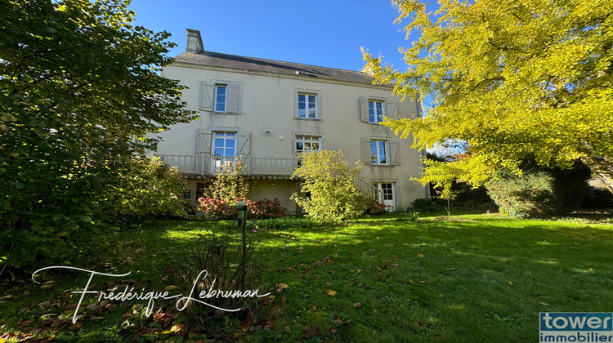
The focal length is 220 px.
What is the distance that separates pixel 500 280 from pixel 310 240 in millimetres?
3285

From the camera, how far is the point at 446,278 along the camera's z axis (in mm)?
2854

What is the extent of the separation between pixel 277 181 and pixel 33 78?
8.58 meters

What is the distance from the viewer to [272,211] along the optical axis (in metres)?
9.38

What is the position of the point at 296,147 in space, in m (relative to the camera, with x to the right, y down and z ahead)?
(-0.53, -1.26, 11.45)

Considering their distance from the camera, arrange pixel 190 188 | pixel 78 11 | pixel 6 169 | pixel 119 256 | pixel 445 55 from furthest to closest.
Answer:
pixel 190 188 > pixel 445 55 > pixel 119 256 > pixel 78 11 > pixel 6 169

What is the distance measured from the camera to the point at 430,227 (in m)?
6.54

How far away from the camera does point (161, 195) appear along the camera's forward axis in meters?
5.67

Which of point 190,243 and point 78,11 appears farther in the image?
point 190,243

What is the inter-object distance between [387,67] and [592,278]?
6.15 meters

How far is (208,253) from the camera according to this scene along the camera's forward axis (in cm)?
214

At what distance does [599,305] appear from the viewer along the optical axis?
2205 mm

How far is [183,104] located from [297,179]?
22.6 ft

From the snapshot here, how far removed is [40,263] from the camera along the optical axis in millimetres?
2621

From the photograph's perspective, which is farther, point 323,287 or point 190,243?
point 190,243

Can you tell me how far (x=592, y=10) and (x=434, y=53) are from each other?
2871 millimetres

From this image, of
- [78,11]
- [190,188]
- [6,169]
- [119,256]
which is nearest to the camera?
[6,169]

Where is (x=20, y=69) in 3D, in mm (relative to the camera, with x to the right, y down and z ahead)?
(-3186, -1141, 2436)

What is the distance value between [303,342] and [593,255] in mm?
5389

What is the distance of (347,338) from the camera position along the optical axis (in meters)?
1.77

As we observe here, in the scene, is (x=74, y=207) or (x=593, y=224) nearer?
(x=74, y=207)

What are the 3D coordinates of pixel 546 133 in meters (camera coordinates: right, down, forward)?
(4.87, -0.77, 4.45)

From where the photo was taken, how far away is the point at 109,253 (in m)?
2.78
